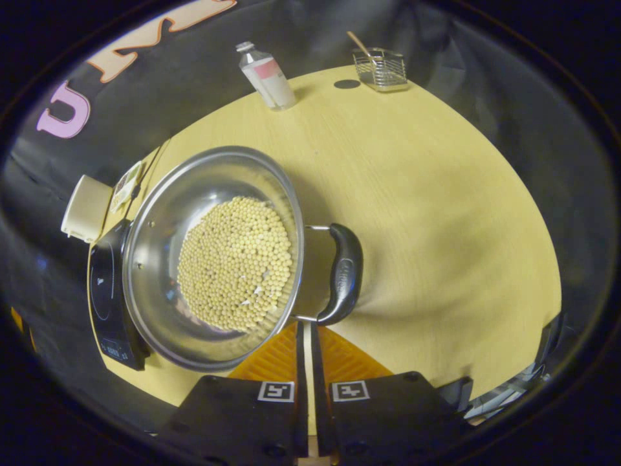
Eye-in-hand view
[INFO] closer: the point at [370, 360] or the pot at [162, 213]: point at [370, 360]
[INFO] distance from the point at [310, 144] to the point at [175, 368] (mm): 493
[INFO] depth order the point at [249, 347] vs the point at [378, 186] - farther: point at [378, 186]
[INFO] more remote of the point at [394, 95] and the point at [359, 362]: point at [394, 95]
